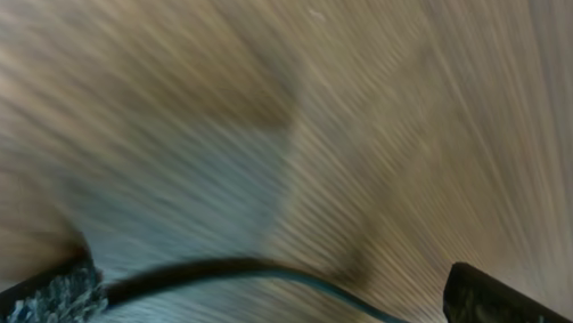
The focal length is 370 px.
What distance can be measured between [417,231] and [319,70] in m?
0.090

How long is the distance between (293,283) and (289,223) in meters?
0.027

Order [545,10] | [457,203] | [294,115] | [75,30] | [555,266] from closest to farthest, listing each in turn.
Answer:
1. [75,30]
2. [294,115]
3. [545,10]
4. [457,203]
5. [555,266]

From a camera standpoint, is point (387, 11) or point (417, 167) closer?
point (387, 11)

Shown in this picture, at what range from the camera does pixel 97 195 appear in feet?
0.268

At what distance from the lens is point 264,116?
95mm

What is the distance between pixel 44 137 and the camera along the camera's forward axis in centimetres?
7.1

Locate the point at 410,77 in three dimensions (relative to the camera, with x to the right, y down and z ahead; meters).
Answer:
(0.038, -0.026, 0.115)

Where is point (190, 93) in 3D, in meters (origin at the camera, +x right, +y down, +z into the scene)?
(-0.022, -0.015, 0.082)

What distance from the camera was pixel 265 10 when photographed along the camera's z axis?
83 millimetres

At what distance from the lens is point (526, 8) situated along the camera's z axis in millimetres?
128

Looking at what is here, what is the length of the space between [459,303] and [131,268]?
0.268ft

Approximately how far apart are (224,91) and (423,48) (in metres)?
0.064

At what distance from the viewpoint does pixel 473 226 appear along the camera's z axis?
177mm

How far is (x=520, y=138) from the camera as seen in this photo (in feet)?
0.538

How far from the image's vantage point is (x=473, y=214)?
0.563 feet

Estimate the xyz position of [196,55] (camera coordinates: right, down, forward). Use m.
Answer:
(-0.020, -0.023, 0.079)

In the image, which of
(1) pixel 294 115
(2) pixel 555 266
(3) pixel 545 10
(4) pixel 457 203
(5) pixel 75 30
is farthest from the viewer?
(2) pixel 555 266

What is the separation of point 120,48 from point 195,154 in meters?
0.030

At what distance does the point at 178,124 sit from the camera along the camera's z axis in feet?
0.276

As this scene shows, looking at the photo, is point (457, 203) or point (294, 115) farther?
point (457, 203)

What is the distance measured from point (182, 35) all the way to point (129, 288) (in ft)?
0.216

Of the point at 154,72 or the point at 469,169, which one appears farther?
the point at 469,169
